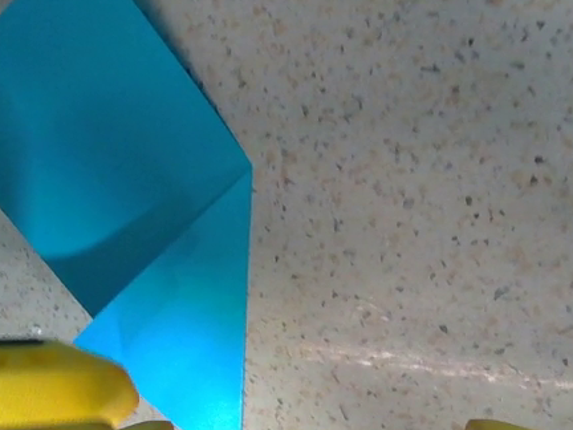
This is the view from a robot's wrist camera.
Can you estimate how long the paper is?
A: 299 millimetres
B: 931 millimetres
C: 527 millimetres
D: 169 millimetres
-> D
